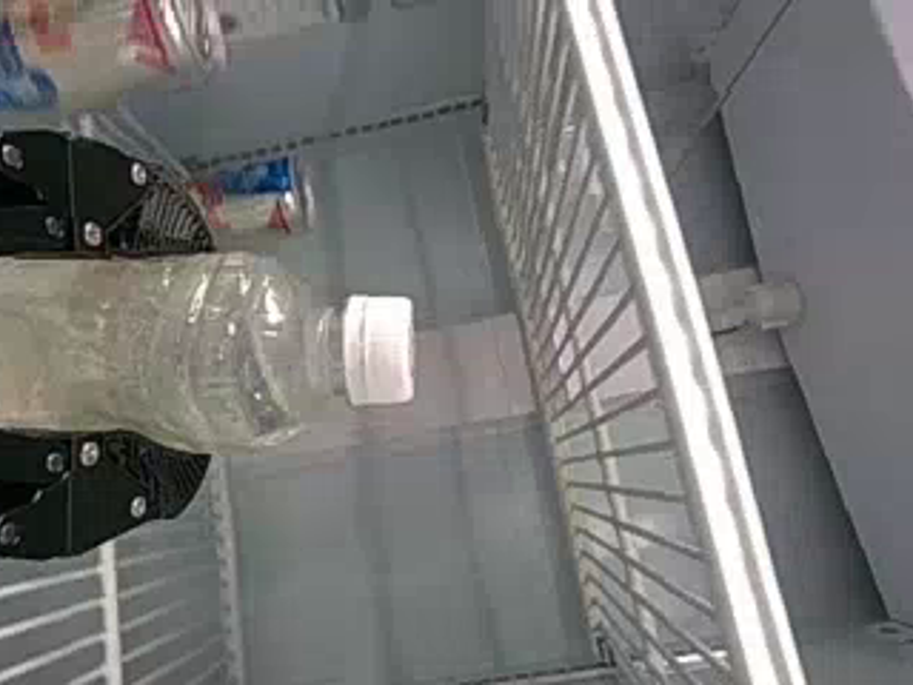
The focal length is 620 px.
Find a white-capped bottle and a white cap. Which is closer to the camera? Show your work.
White-capped bottle: pixel (186, 349), depth ≈ 14.0 cm
White cap: pixel (378, 318), depth ≈ 16.6 cm
Compare the depths: 14.0 < 16.6
Closer to the camera: white-capped bottle
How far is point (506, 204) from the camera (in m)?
0.523
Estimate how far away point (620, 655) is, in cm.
41.3
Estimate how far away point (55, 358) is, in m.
0.141
